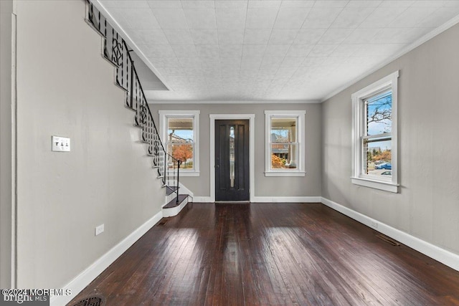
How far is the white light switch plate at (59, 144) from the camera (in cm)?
176.1
